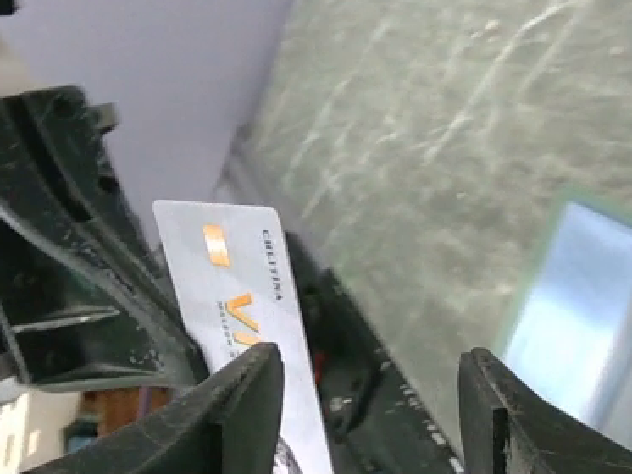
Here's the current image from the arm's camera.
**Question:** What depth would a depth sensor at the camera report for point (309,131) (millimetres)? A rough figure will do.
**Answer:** approx. 596 mm

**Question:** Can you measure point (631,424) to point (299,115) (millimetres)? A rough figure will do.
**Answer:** approx. 433 mm

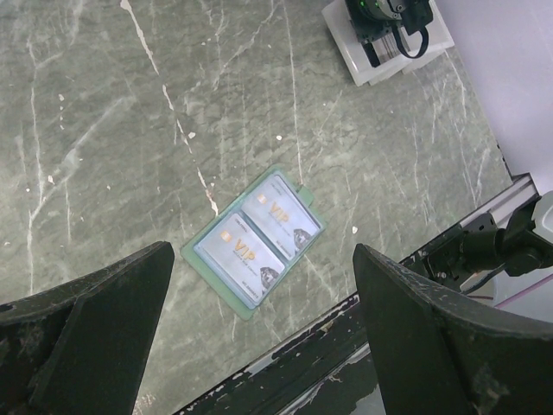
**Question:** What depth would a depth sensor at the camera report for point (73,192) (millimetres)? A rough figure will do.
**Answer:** approx. 315 mm

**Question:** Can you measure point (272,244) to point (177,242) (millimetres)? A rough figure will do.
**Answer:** approx. 105 mm

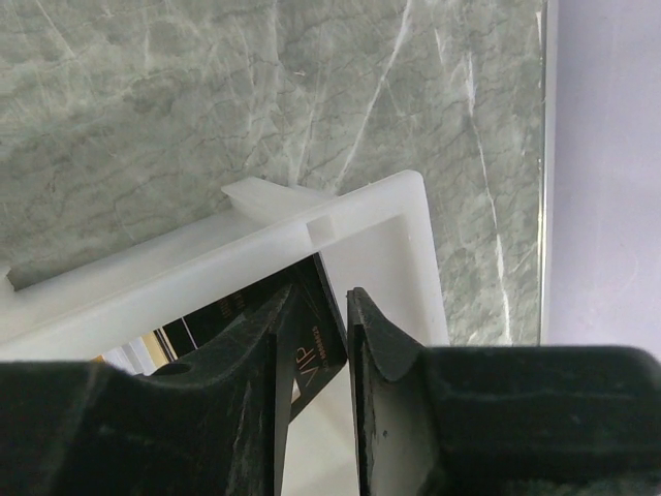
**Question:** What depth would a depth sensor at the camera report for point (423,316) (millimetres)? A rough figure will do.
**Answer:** approx. 132 mm

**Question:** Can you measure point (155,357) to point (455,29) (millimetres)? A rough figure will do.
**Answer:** approx. 204 mm

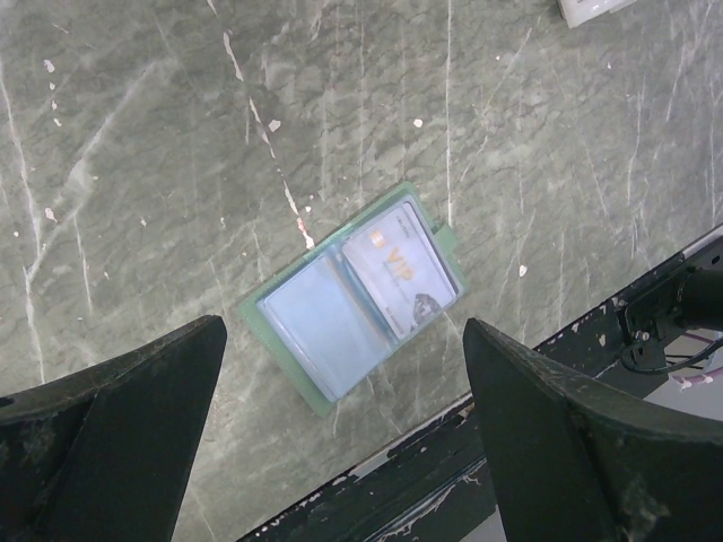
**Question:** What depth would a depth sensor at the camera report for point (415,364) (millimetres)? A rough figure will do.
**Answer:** approx. 356 mm

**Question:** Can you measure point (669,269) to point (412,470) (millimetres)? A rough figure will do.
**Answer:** approx. 354 mm

